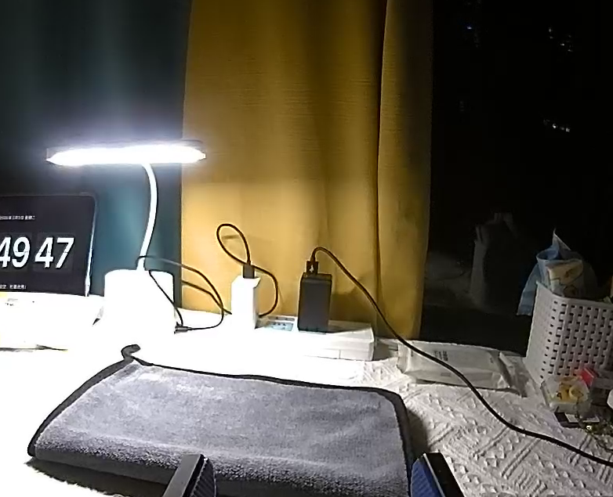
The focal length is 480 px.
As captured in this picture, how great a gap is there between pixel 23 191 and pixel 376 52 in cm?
53.8

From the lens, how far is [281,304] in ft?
2.103

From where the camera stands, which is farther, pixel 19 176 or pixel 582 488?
pixel 19 176

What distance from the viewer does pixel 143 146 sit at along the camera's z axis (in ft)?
1.415

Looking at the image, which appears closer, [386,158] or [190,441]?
[190,441]

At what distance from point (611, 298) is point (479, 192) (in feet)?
0.700

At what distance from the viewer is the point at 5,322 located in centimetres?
48.3

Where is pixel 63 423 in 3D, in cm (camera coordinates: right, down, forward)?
(-19.6, 13.1, 33.2)

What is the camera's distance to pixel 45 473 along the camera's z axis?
0.293 meters

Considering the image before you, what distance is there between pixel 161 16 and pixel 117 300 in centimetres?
38.6

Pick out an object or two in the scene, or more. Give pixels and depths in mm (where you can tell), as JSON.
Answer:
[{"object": "cable", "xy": [525, 432]}, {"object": "white basket", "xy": [574, 334], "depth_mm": 486}, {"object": "lit desk lamp", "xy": [125, 154], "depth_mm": 440}, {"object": "clock display", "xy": [16, 252], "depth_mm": 599}]

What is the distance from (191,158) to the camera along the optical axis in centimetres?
45.6

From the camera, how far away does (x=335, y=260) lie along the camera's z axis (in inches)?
24.22

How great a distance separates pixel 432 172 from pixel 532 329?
0.238 meters

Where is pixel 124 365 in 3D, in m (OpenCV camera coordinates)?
(-0.189, 0.115, 0.463)

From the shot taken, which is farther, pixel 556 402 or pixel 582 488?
pixel 556 402

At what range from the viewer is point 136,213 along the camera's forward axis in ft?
2.107

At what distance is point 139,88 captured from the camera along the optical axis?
0.601m
